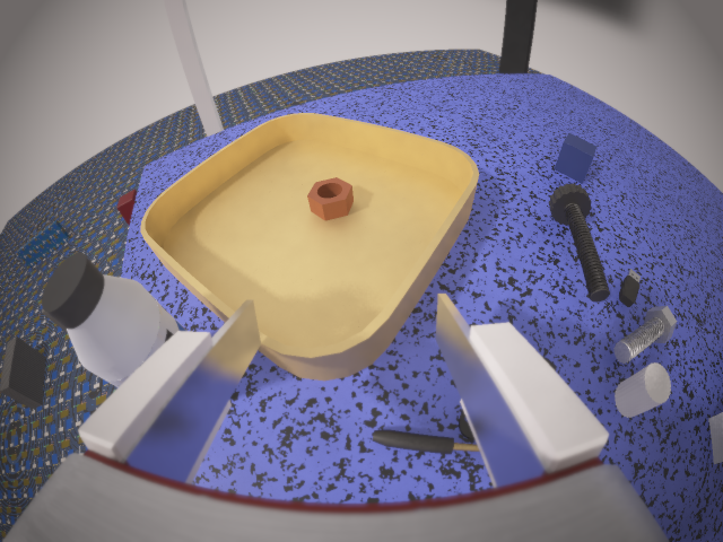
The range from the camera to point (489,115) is 36.3 cm.
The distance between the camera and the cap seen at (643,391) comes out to 10.9 cm.
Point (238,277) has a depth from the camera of 21.0 cm.
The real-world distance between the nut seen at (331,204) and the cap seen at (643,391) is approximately 24.6 cm.
